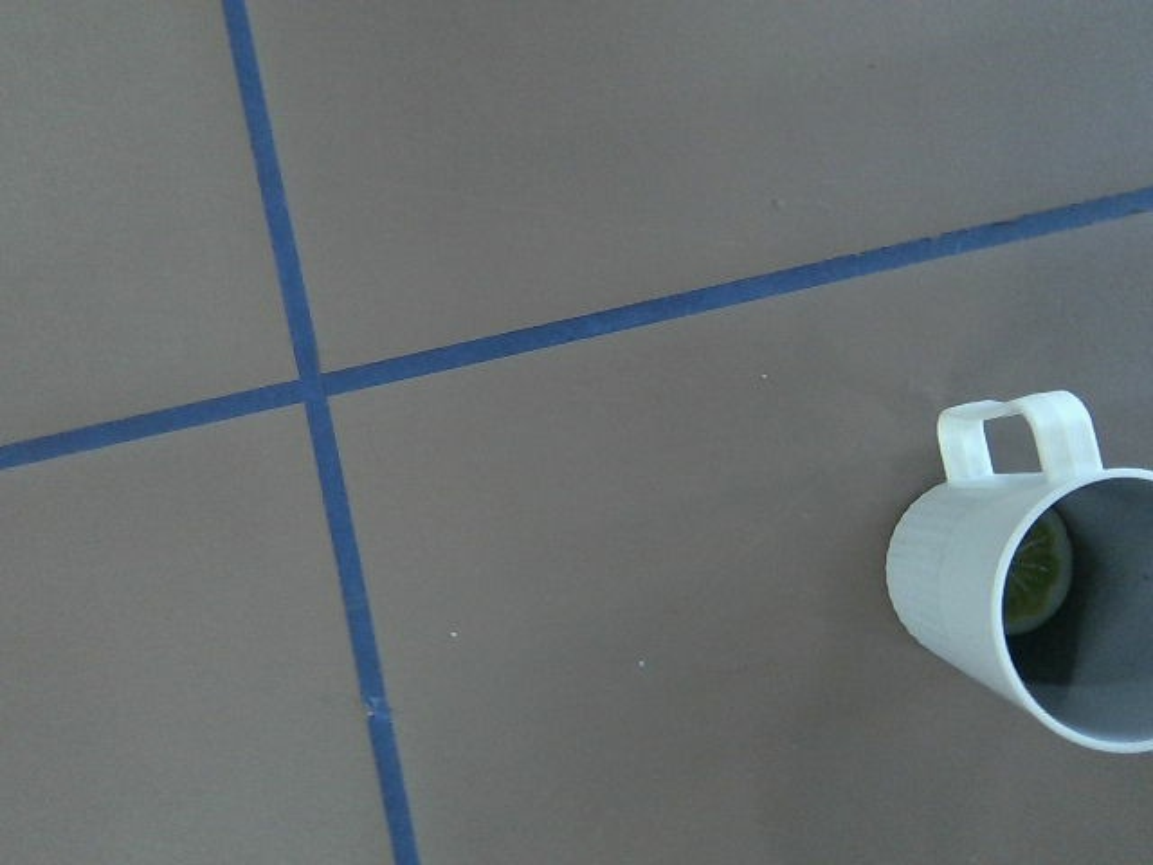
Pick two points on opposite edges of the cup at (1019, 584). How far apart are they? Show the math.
Actual span ≈ 9.8 cm
Opposite edges: (1019, 399), (1019, 707)
Span in the image = 707 − 399 = 308 px
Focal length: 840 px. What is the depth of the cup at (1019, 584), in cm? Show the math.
Depth = focal length × actual span ÷ span in the image = 840 × 9.8 ÷ 308 = 26.7 cm
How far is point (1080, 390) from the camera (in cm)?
35.2
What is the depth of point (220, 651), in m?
0.35
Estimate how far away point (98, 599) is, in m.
0.35
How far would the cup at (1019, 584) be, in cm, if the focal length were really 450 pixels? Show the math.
Depth = focal length × actual span ÷ span in the image = 450 × 9.8 ÷ 308 = 14.3 cm
